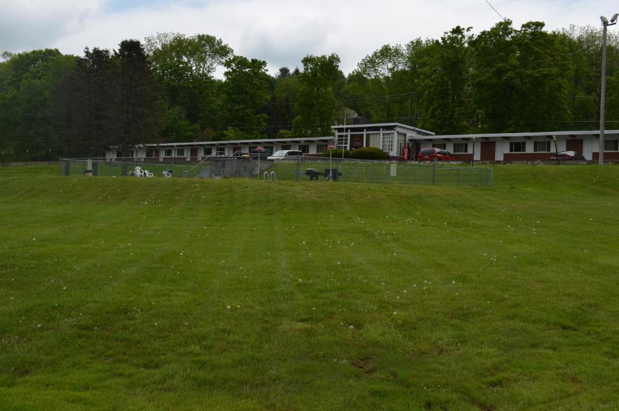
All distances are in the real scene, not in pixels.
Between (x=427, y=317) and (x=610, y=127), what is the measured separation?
61410 millimetres

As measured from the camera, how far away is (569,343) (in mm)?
7285

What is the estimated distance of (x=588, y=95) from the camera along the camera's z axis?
69562 mm

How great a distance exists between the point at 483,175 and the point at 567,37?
47.8m

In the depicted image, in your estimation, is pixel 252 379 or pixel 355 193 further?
pixel 355 193

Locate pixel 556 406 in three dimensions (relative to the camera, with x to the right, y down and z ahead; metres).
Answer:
(2.45, 1.99, 5.52)

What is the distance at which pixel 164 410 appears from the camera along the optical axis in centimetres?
541

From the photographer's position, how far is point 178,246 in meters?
13.7

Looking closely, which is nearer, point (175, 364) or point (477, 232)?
point (175, 364)

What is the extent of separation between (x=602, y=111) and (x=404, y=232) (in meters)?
30.1

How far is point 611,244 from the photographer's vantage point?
14.6m

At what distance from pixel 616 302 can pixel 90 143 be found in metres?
64.3

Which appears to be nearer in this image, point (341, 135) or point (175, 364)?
point (175, 364)

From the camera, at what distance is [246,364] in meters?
6.59

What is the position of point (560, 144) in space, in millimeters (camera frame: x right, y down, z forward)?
(22326, -5440, 49688)

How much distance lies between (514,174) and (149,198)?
2408 cm

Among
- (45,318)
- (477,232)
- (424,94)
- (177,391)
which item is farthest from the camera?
(424,94)

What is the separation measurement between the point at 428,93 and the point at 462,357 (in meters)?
62.9

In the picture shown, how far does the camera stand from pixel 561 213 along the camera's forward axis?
2112cm

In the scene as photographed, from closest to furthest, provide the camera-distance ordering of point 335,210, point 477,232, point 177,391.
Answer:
1. point 177,391
2. point 477,232
3. point 335,210

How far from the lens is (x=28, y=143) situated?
260ft

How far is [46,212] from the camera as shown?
20.7 m

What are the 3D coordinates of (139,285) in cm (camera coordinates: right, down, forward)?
(-296, 139, 969)
